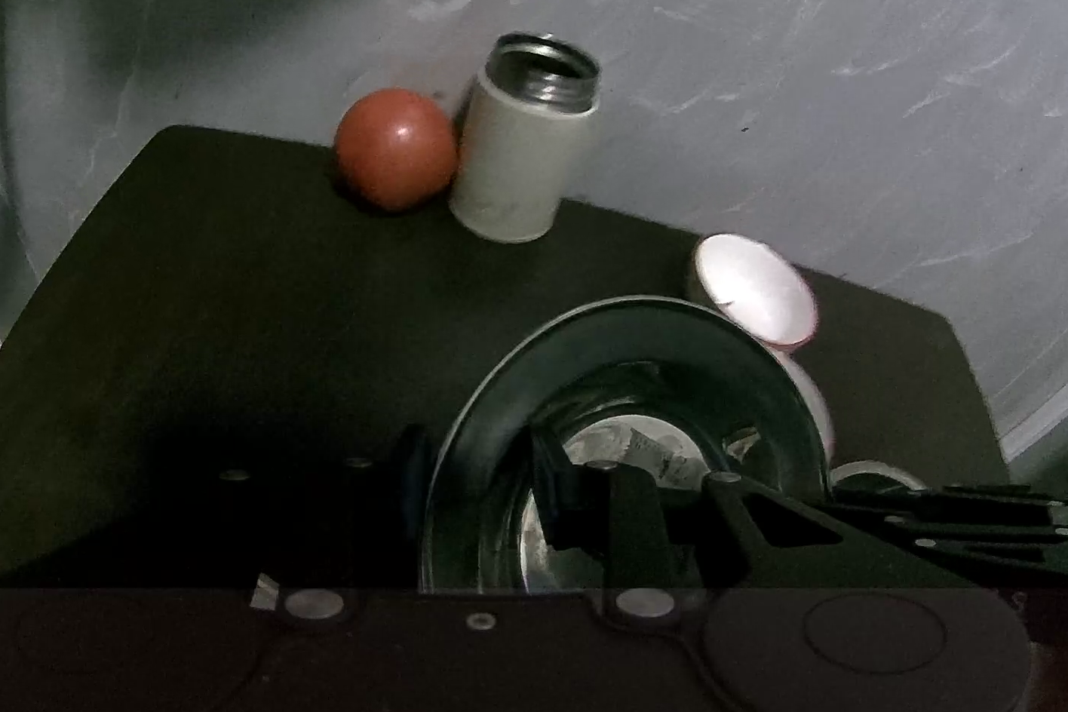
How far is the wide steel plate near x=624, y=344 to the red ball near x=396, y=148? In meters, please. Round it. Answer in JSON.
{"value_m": 0.17}
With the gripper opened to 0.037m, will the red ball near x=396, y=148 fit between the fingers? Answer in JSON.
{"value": false}
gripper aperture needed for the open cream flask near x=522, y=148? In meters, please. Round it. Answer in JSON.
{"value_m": 0.07}
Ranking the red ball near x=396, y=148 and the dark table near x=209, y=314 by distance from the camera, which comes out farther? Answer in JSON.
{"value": "red ball"}
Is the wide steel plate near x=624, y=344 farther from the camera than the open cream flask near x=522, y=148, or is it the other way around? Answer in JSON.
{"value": "open cream flask"}
